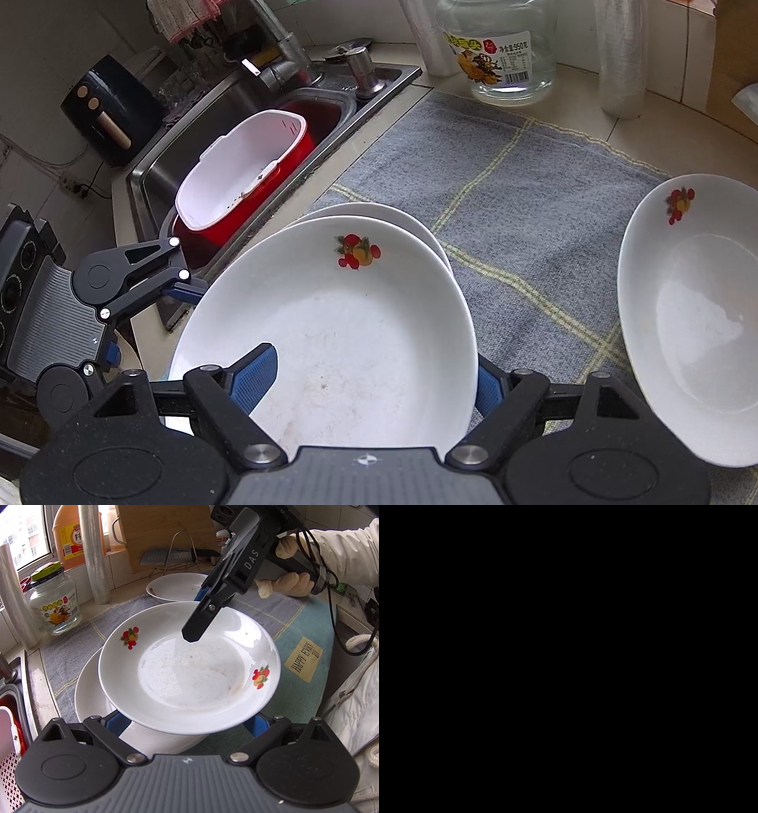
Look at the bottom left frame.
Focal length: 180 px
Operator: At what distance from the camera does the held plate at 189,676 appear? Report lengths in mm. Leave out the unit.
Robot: 174
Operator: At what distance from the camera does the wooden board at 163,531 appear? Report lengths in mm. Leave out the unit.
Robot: 385
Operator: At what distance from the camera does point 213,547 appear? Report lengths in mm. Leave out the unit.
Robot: 522
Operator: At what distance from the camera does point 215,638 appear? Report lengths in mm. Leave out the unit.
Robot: 203
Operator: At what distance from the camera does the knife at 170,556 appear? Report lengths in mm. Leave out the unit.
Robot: 425
